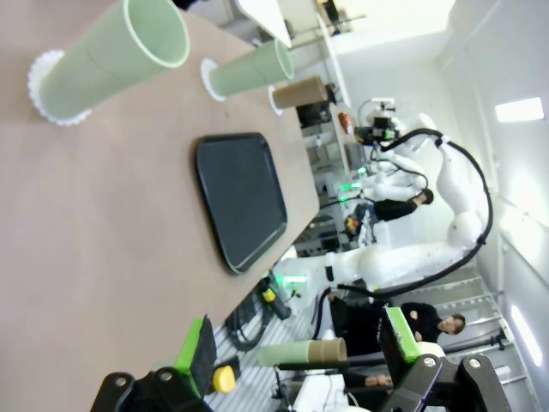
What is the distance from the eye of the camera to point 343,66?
152.47 inches

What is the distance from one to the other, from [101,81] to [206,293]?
1.159 ft

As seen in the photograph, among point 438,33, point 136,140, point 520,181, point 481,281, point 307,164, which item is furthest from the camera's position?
point 481,281

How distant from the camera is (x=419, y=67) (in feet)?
13.476

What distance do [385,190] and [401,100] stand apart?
9.041 feet

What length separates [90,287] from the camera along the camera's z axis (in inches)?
11.51

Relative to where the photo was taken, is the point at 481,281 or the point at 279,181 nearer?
the point at 279,181

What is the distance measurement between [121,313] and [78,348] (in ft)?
0.240

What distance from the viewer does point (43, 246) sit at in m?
0.247

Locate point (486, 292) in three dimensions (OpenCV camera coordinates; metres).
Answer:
(3.077, 1.177, 3.682)

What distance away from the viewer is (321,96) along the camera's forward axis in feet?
2.912

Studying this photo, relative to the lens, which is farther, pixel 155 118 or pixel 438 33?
pixel 438 33

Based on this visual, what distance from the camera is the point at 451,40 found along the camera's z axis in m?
3.403

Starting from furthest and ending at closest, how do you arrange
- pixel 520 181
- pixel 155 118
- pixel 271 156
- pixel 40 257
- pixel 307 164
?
1. pixel 520 181
2. pixel 307 164
3. pixel 271 156
4. pixel 155 118
5. pixel 40 257

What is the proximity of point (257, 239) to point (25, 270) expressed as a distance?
1.611 ft

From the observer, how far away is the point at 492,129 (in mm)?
3161

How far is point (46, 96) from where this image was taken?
0.819 ft

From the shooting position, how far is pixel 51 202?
264 millimetres

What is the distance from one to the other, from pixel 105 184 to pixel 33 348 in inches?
8.17

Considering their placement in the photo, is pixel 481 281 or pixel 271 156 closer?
pixel 271 156

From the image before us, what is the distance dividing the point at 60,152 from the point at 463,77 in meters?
4.731

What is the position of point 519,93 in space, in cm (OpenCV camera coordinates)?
(259.7, -123.5, 239.8)

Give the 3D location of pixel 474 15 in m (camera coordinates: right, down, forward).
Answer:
(2.442, -2.368, 2.684)
